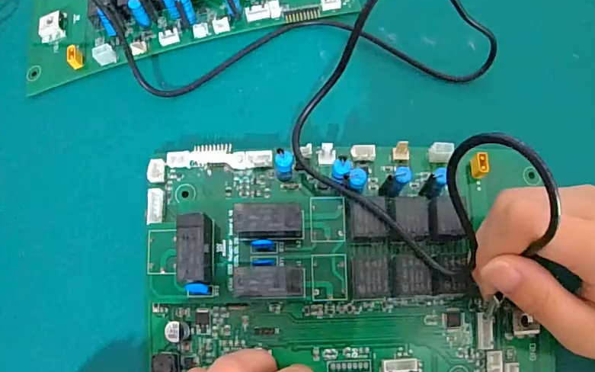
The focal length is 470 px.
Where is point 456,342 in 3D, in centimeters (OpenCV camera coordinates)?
(7.6, 7.4, 20.5)

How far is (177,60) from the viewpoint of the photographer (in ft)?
0.819

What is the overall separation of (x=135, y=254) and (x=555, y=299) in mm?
192

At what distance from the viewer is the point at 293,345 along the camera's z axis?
0.208m

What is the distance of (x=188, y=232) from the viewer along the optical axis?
194mm

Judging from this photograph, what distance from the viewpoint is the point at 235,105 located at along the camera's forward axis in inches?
9.60

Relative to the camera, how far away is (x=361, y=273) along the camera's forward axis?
201 millimetres

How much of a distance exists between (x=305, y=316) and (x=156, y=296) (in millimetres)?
71

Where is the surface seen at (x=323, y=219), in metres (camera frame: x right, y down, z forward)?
(0.012, 0.016, 0.216)

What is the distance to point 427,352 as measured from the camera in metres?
0.204

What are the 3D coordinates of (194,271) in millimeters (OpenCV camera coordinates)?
(-43, 35, 190)

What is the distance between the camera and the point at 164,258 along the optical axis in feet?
0.692

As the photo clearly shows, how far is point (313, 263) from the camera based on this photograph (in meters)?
0.210

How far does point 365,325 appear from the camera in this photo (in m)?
0.209
